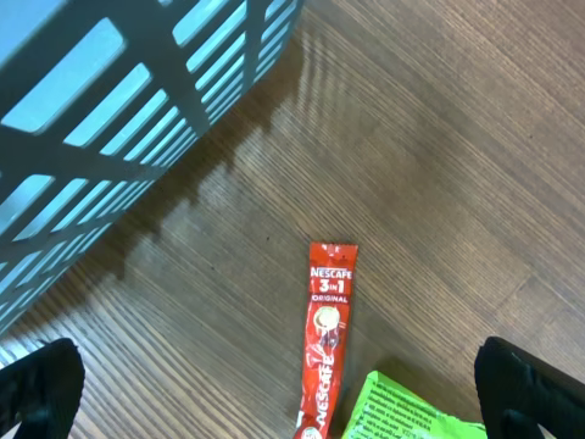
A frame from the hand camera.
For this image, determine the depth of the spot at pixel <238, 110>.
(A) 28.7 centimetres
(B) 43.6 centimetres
(A) 28.7 centimetres
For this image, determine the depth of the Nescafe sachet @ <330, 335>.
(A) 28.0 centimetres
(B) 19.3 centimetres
(A) 28.0 centimetres
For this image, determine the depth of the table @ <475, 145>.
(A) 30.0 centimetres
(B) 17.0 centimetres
(A) 30.0 centimetres
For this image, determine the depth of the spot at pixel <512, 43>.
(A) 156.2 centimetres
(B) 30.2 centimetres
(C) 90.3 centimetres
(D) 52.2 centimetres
(B) 30.2 centimetres
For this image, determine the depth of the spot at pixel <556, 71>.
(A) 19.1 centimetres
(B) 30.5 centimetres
(B) 30.5 centimetres
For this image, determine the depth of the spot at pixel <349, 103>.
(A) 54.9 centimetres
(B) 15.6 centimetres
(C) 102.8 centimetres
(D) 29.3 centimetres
(D) 29.3 centimetres
